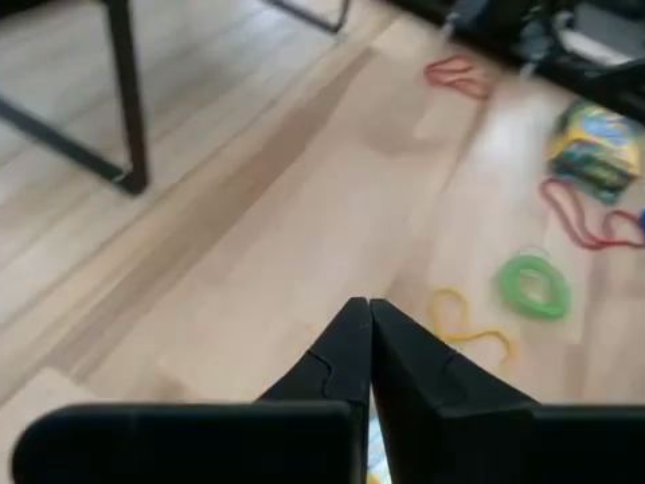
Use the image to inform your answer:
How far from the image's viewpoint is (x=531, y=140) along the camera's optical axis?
17.04 inches

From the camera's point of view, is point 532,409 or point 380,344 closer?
point 532,409

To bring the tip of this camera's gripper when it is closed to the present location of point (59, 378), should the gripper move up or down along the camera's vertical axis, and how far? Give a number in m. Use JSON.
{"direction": "down", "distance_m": 0.047}

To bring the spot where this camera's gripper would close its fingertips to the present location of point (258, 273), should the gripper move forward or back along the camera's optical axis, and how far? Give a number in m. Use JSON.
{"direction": "forward", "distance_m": 0.165}

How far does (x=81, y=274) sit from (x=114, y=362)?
2.28 inches

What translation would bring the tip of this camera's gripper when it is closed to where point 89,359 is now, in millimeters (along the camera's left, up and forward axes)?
(131, -40, 112)

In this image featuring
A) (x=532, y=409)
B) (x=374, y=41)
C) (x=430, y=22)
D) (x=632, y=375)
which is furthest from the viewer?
(x=430, y=22)

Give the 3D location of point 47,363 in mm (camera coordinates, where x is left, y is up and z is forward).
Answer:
(136, -60, 216)

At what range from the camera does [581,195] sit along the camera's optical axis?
398 millimetres

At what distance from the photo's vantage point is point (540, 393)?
0.874 ft

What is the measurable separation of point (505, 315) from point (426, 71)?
0.950 ft

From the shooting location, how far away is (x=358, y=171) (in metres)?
0.349

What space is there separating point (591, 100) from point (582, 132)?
0.402 feet

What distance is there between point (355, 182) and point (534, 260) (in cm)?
15.2

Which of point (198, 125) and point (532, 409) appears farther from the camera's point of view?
point (198, 125)

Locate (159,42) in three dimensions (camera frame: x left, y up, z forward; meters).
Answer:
(0.147, 0.180, 0.395)

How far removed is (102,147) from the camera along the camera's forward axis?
307 millimetres

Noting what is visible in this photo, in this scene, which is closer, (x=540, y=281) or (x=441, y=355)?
(x=441, y=355)

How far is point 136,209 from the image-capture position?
0.925 feet

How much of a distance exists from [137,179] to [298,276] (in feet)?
0.394

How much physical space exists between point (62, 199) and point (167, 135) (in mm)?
89

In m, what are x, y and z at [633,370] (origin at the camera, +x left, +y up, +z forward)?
(-0.214, -0.088, 0.292)

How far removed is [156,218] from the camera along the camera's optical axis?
0.923 ft

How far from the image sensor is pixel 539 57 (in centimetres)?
50.1

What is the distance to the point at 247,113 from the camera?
0.362 meters

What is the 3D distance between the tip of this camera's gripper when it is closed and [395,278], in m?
0.189

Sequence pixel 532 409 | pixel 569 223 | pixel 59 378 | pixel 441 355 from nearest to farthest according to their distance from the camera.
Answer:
pixel 532 409 → pixel 441 355 → pixel 59 378 → pixel 569 223
